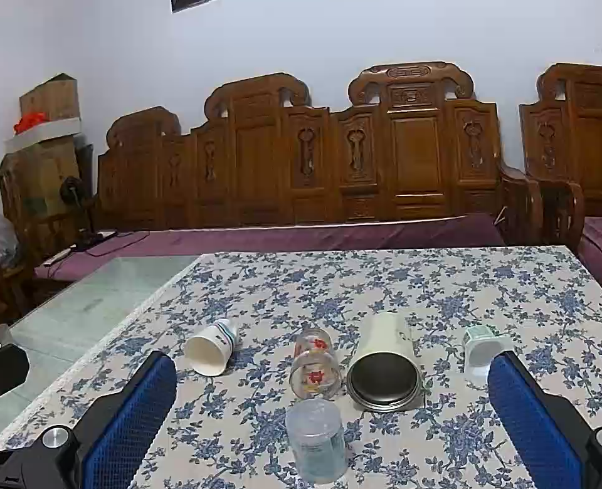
- sensor-to-white paper cup at (211,345) distance: 55.1 cm.
- the small green-white cup at (480,344) depth value: 45.3 cm.
- the translucent bluish plastic cup at (316,439) depth value: 33.1 cm.
- shallower of the cream metal tumbler at (385,363) and point (448,170): The cream metal tumbler at (385,363).
